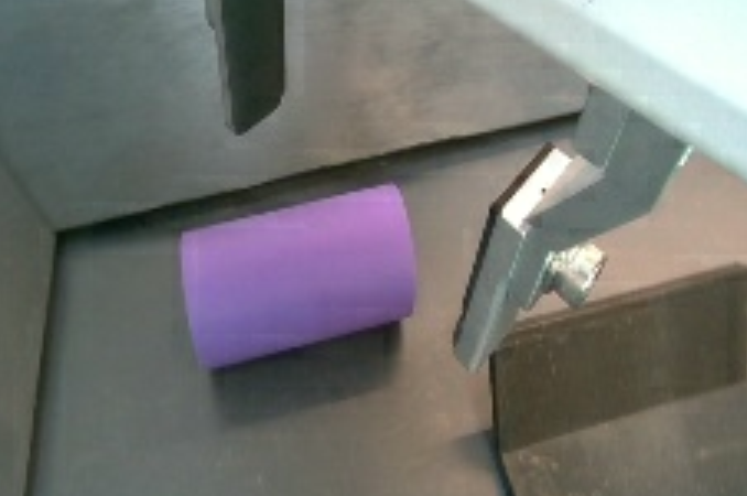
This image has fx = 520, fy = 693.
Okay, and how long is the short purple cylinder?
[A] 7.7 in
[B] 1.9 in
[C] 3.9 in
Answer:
C
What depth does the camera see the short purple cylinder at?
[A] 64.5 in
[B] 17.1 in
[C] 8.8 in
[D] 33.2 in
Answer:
C
